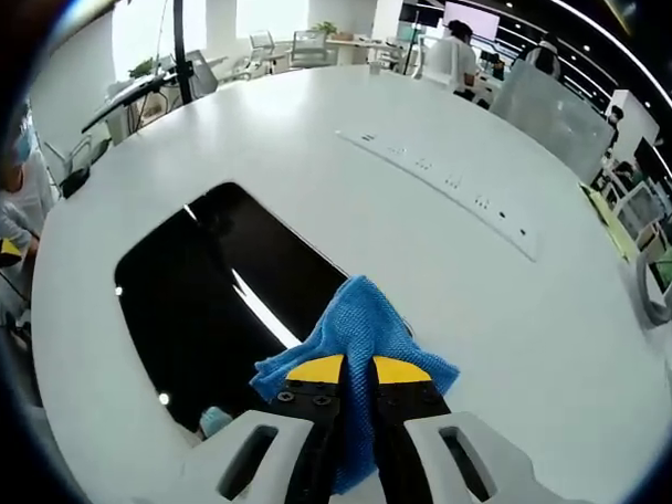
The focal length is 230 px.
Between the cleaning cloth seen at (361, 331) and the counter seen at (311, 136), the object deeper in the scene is the counter.
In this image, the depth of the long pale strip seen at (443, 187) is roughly 245 mm.
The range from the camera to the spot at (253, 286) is 156 mm.
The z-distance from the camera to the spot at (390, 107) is 395 mm.
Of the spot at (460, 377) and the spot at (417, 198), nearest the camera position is the spot at (460, 377).
